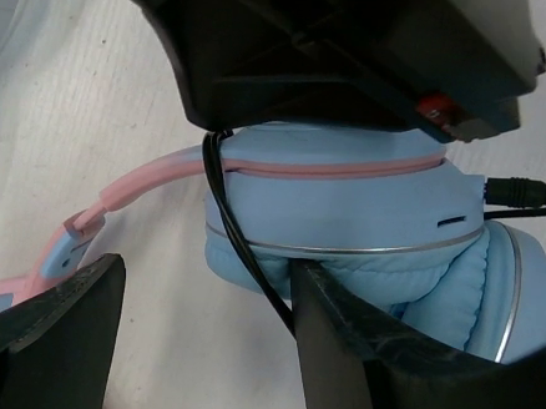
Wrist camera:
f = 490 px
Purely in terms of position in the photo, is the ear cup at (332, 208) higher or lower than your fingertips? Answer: Higher.
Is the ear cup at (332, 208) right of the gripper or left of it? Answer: Right.
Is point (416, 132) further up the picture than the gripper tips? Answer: Yes.
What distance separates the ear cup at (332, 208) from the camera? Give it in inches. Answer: About 5.3 in.
